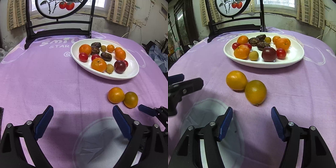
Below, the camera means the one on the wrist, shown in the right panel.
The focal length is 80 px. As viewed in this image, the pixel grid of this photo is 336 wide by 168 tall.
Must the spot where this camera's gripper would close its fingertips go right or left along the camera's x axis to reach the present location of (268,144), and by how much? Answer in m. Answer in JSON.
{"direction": "right", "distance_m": 0.023}

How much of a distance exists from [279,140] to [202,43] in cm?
61.0

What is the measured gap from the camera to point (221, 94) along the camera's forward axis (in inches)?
6.06

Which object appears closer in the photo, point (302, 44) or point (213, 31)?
point (302, 44)

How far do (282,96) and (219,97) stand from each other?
123 millimetres

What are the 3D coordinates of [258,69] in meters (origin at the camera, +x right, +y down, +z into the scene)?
(0.017, -0.035, 0.191)

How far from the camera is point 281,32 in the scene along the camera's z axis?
1.180 feet

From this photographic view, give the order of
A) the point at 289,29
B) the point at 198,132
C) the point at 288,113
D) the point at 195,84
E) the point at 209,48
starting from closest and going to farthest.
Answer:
the point at 198,132
the point at 195,84
the point at 288,113
the point at 209,48
the point at 289,29

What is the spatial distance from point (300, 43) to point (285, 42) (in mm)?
144

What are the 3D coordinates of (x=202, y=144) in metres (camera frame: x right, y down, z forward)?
(-0.089, 0.107, 0.089)

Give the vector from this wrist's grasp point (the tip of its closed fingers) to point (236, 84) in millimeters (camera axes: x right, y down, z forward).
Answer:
(-28, -42, 11)

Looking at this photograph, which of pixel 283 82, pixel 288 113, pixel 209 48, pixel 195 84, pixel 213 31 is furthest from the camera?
pixel 213 31

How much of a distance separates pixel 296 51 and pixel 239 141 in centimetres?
28.0

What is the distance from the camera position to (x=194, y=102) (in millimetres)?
146

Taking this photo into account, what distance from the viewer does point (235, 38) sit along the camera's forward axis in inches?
10.94

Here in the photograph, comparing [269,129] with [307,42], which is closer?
[269,129]

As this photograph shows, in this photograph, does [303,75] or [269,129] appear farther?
[303,75]

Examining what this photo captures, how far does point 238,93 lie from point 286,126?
107 millimetres

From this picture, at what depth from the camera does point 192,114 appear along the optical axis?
128 mm

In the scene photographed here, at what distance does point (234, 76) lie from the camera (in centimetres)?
13.9

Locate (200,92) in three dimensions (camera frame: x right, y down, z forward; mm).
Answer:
(-125, 19, 162)

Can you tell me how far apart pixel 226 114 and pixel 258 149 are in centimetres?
7.2

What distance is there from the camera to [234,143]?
3.78 inches

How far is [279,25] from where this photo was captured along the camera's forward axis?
0.74 metres

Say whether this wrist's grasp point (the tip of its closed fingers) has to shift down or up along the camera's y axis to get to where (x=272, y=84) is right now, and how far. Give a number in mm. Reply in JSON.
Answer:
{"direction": "up", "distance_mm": 42}

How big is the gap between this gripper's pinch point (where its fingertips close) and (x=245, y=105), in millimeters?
17

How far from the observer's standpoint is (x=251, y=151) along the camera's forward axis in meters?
0.09
